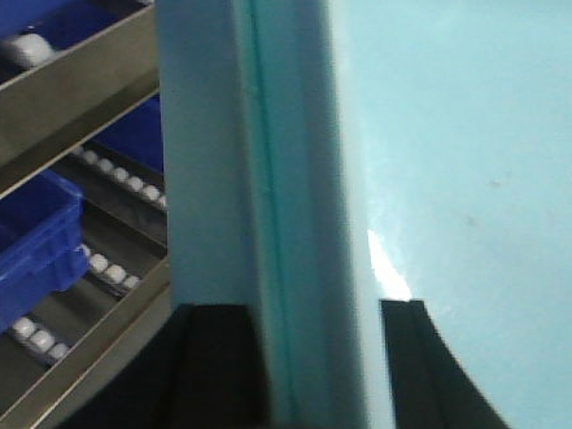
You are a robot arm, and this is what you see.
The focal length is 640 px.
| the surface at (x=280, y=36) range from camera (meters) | 0.102 |
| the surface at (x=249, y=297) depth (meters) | 0.108 |
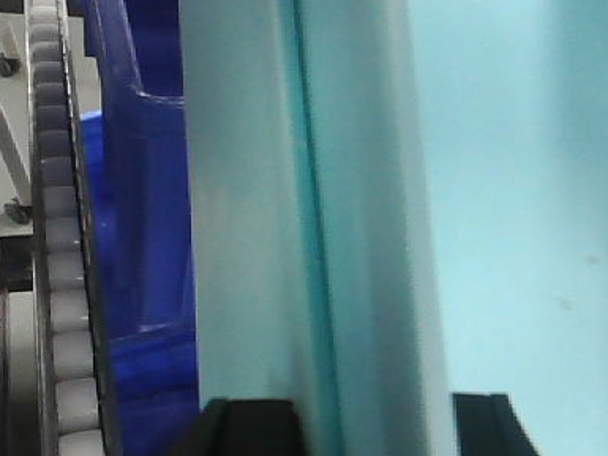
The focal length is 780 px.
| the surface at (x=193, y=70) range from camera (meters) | 0.199 |
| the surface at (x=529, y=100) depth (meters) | 0.227 |
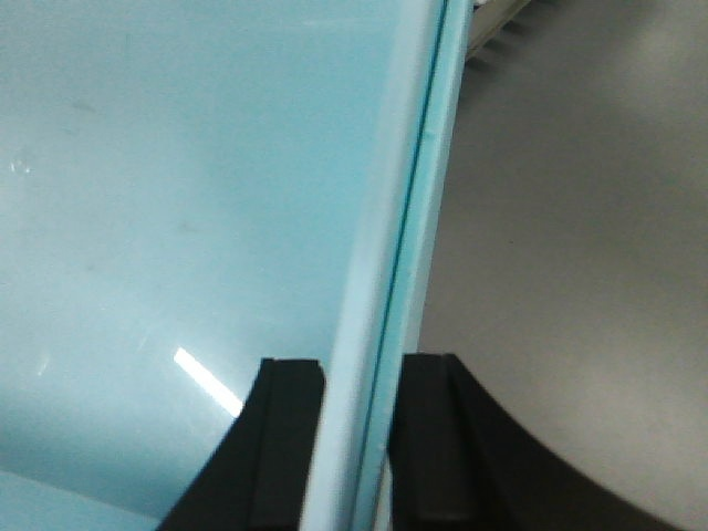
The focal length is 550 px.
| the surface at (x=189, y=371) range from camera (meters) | 0.193 |
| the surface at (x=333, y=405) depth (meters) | 0.094 |
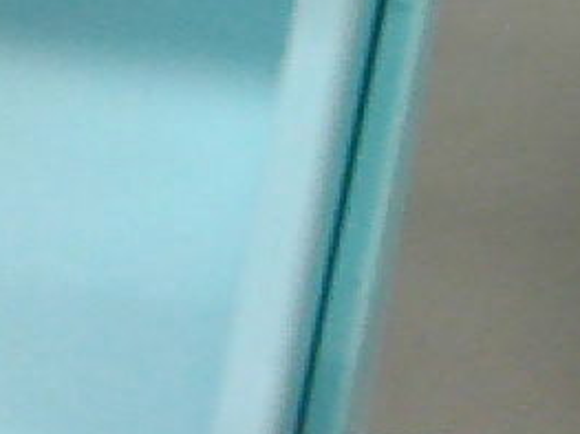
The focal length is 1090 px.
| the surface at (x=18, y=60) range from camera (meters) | 0.218 |
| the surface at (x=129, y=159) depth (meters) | 0.224 |
